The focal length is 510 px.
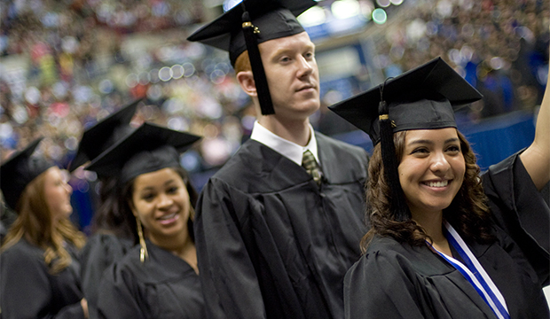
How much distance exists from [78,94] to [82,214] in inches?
308

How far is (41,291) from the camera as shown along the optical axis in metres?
2.96

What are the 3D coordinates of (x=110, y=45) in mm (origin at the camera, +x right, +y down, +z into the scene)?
(-5906, -4091, 18438)

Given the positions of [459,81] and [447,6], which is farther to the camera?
[447,6]

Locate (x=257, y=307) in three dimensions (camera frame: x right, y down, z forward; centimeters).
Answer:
(-7, 57, 196)

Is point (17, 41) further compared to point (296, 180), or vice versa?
point (17, 41)

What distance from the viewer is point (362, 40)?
53.7 feet

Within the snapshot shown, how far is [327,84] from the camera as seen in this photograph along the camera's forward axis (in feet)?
47.4

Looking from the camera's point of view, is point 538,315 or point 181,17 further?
point 181,17

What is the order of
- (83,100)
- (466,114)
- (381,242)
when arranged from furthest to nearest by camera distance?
(83,100), (466,114), (381,242)

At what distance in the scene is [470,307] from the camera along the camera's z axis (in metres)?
1.49

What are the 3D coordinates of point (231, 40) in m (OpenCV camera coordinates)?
(-0.20, -0.57, 2.44)

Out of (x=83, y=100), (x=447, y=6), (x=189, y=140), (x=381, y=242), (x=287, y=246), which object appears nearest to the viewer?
(x=381, y=242)

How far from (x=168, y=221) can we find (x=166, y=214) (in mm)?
33

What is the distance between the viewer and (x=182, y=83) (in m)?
16.1

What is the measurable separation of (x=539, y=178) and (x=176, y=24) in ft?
66.2

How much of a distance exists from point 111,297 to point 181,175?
710mm

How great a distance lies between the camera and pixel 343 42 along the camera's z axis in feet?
55.5

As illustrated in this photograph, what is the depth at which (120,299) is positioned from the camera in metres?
2.43

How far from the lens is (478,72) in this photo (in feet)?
25.3

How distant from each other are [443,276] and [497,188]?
18.3 inches

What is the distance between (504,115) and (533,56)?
914mm

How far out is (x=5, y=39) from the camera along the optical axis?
17766 millimetres
